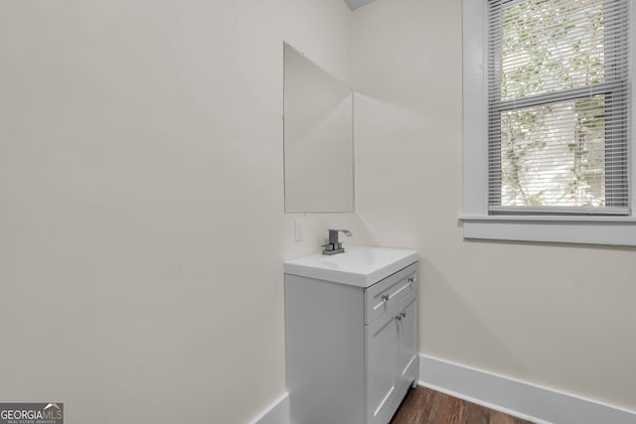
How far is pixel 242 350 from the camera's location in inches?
49.1

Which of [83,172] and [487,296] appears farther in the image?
[487,296]

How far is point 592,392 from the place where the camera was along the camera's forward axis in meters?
1.37

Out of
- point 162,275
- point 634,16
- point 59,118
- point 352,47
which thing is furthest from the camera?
point 352,47

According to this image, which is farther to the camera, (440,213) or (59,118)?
(440,213)

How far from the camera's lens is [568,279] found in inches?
55.6

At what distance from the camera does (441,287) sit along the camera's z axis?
5.67 feet

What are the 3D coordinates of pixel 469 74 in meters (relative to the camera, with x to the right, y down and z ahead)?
(0.84, -0.76, 1.62)

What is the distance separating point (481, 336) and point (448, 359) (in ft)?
0.81

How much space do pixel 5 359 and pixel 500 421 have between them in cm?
195

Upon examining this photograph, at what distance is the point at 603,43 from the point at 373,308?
161cm

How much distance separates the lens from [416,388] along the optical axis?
174 cm

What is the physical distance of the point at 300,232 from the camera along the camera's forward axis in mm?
1585

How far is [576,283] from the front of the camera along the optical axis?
1395mm

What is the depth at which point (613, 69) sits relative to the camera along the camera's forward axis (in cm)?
134

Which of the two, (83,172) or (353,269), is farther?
(353,269)

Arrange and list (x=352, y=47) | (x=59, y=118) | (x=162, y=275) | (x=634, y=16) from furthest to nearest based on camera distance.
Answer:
(x=352, y=47) > (x=634, y=16) > (x=162, y=275) > (x=59, y=118)

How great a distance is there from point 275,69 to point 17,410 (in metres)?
1.48

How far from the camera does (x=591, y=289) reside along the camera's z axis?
1365 mm

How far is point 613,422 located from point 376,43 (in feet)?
7.72

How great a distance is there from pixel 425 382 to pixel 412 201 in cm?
110

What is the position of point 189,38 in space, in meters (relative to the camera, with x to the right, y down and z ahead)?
(-0.46, -0.62, 1.05)

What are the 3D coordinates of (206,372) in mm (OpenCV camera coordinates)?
(-420, 605, 1100)
